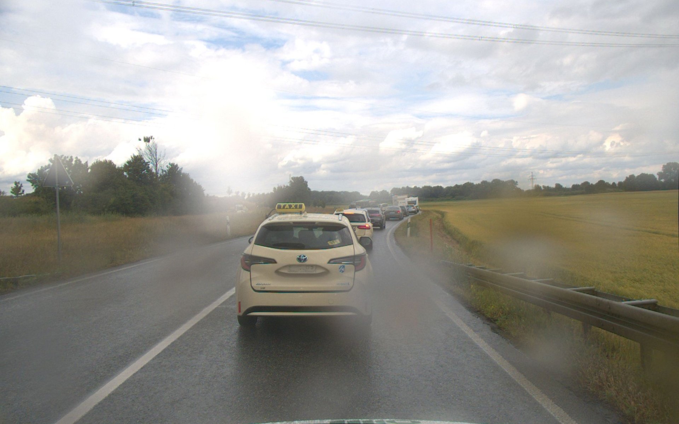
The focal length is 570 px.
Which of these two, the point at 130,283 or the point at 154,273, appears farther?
the point at 154,273

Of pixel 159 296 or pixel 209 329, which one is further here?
pixel 159 296

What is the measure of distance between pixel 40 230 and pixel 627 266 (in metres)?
41.7

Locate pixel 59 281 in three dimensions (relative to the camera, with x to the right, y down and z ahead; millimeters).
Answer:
(-6154, 1495, 12290)

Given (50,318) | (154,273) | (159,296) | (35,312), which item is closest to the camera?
(50,318)

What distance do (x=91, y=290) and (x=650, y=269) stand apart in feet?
53.4

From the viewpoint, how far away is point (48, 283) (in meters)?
11.9

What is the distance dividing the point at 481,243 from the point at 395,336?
23.2 metres

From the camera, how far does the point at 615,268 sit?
59.7ft

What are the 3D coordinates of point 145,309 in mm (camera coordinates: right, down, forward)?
(-3049, 1471, 8733)

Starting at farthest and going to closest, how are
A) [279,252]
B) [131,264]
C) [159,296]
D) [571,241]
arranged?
[571,241] → [131,264] → [159,296] → [279,252]

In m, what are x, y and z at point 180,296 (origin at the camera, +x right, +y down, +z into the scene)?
(-2.90, 1.48, 10.06)

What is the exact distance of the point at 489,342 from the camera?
22.2 feet

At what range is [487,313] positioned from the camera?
27.1 ft

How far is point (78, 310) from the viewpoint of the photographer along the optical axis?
28.5ft

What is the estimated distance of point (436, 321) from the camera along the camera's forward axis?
797cm

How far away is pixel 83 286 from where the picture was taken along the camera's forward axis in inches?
452

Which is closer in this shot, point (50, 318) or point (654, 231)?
point (50, 318)

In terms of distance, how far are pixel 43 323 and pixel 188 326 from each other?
2.06 m

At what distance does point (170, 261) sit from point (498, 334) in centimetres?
1195

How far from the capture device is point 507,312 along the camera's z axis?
7935 mm

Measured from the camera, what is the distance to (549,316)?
789 centimetres

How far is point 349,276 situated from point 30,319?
4.75 m
